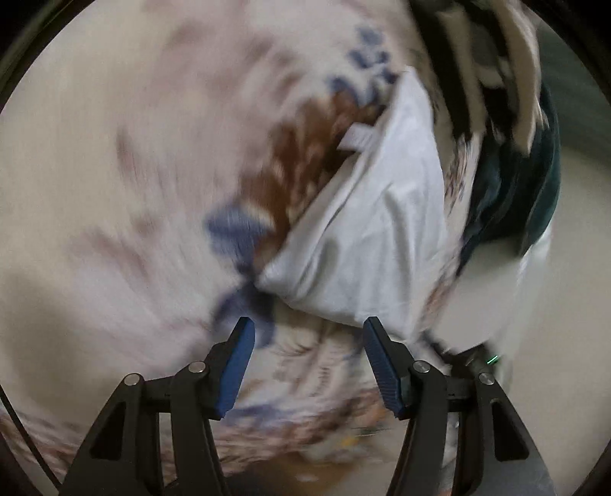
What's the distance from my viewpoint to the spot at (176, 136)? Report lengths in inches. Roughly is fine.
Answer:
Approximately 3 inches.
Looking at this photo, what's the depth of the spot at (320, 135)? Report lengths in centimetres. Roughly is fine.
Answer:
14 centimetres or so.
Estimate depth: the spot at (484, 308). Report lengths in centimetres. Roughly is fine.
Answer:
Roughly 81 centimetres.
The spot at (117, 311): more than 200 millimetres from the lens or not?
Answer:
No.
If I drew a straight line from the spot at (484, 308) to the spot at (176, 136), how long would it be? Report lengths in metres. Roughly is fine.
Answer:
Estimated: 1.17 metres.
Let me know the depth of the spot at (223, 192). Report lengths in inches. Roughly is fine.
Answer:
Approximately 4 inches.
